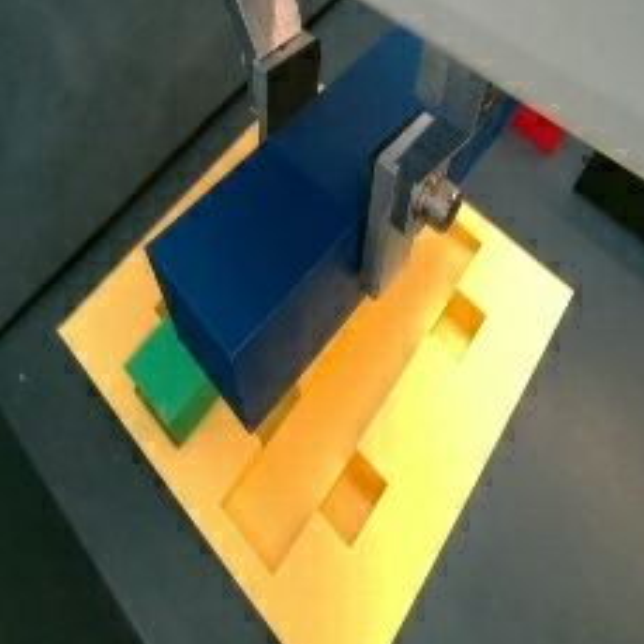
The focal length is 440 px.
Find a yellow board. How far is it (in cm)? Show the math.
Position in the image: (333, 518)
Opposite edges: (186, 508), (527, 256)
Span in pixels = √((527 - 186)² + (508 - 256)²) = 424 px
Physical span ≈ 24.0 cm
Depth = focal length × physical span / span in pixels = 440 × 24.0 / 424 = 24.9 cm
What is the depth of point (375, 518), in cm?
23.1
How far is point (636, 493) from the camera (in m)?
0.284
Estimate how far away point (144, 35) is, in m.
0.356
